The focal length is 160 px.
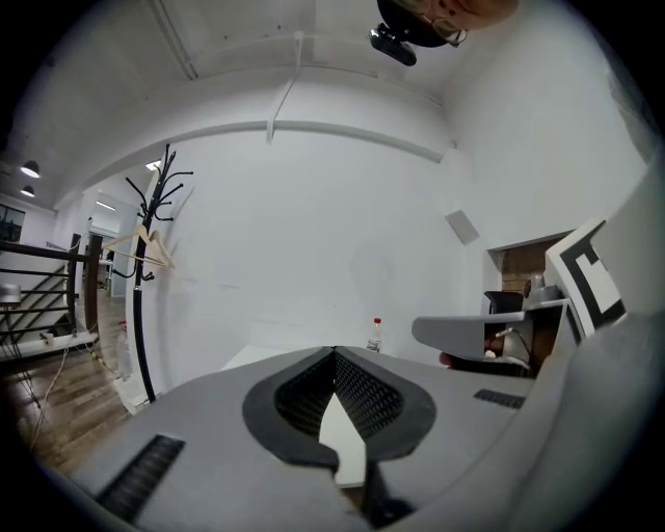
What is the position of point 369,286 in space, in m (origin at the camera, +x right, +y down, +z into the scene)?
(0.198, 0.116, 0.831)

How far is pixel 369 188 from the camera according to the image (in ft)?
2.951

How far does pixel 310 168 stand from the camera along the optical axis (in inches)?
34.77

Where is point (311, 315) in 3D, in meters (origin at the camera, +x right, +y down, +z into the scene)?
(-0.112, 0.262, 0.788)

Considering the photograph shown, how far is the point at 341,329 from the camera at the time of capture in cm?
79.1

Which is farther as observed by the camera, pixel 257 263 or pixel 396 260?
pixel 396 260

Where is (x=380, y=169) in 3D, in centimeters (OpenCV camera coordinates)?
(31.9, -63.3, 92.5)

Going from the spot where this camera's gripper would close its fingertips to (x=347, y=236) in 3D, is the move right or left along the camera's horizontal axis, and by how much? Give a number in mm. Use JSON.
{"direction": "right", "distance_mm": 73}

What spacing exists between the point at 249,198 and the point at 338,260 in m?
0.639

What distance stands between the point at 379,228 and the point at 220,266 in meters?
0.934

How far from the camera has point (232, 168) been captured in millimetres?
844

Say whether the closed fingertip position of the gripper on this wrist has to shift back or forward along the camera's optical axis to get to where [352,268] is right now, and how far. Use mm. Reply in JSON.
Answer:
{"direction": "forward", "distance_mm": 724}

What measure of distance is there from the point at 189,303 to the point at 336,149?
53.32 inches

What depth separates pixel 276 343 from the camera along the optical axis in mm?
753

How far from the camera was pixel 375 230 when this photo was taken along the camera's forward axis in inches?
34.27

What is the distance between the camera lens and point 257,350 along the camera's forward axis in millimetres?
689

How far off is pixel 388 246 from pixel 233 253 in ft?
2.872

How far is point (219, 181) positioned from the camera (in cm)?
82.9

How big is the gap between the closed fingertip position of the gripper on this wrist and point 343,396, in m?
0.042

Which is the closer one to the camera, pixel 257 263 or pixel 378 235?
pixel 257 263

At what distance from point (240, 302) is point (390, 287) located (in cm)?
82.4

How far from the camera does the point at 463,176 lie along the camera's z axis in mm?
832

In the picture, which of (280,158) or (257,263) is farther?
(280,158)

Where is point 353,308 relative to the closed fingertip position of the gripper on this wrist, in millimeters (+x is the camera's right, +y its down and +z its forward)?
(103, 176, 701)

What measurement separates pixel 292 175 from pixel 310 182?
124 mm
